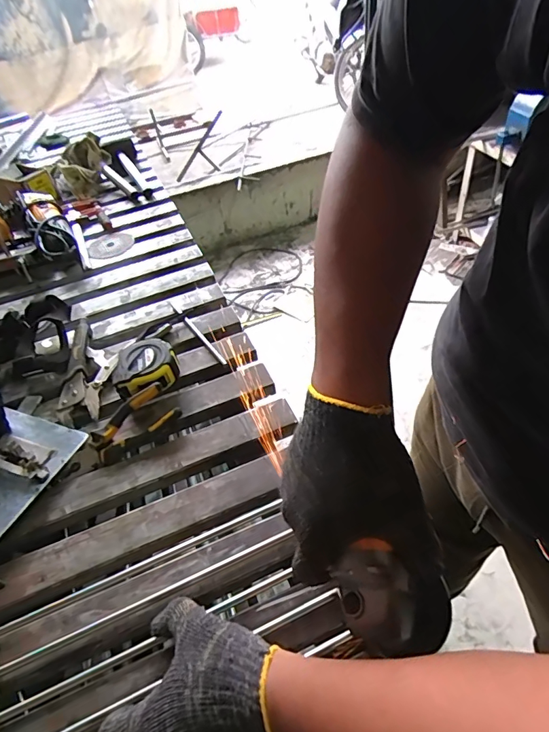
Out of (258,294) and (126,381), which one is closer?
(126,381)

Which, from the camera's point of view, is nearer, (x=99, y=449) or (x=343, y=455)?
(x=343, y=455)

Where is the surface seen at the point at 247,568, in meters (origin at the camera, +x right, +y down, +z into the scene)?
(-0.028, 0.211, 0.456)

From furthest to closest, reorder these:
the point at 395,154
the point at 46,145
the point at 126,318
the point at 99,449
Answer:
the point at 46,145 → the point at 126,318 → the point at 99,449 → the point at 395,154

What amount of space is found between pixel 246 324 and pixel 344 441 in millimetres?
1743

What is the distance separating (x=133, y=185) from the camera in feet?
3.795

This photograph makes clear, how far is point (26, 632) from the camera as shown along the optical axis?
43.0 centimetres

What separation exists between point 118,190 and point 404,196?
1.000 metres

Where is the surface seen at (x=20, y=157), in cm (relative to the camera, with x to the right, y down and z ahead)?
(-78.6, -64.7, 136.0)

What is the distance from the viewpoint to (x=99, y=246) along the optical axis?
3.081 ft

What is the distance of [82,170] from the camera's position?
3.669 feet

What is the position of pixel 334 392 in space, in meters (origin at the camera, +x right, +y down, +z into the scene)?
(0.044, 0.020, 0.322)

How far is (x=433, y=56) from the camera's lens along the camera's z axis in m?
0.263

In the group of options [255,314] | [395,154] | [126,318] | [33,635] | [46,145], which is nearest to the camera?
[395,154]

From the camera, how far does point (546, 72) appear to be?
20.1 centimetres

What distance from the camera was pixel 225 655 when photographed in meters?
0.347

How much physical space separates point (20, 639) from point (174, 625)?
6.70 inches

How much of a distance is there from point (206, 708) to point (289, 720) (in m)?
0.072

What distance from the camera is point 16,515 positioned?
503 millimetres

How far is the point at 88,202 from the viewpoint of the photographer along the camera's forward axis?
3.491 feet

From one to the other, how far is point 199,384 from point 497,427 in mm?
431

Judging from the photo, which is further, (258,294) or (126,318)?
(258,294)

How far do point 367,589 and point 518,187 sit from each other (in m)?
0.308
